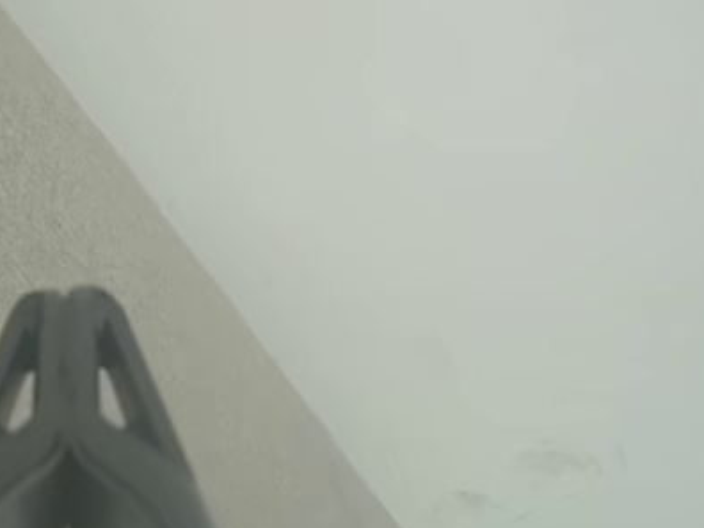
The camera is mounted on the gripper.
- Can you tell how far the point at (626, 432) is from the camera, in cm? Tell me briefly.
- Maybe 92.9 centimetres.
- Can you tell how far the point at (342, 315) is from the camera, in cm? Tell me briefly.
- Maybe 79.4 centimetres.
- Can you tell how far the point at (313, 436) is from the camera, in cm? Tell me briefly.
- Maybe 51.4 centimetres.
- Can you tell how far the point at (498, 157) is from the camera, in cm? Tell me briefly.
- Maybe 71.7 centimetres.
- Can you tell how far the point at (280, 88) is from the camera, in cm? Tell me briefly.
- Maybe 64.7 centimetres.
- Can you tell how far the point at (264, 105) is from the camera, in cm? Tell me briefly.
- Maybe 65.4 centimetres.
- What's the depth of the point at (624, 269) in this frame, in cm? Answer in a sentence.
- That's 80.4 centimetres.
